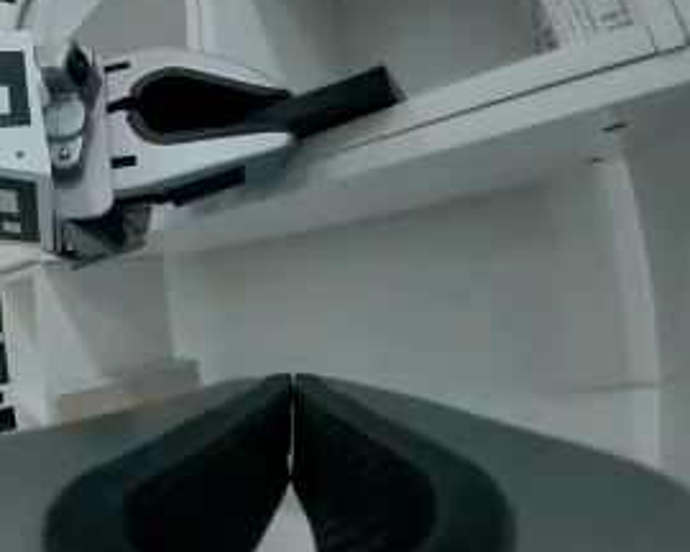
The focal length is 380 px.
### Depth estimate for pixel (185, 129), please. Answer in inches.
It's roughly 8.4 inches from the lens.

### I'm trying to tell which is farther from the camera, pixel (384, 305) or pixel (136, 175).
The farther one is pixel (384, 305).

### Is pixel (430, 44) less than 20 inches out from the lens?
yes

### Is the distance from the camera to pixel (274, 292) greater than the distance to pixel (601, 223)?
yes

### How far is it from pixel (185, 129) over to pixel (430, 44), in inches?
They're about 13.1 inches apart.

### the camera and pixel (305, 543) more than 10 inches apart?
yes

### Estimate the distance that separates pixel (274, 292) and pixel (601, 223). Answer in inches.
I get 17.5 inches.

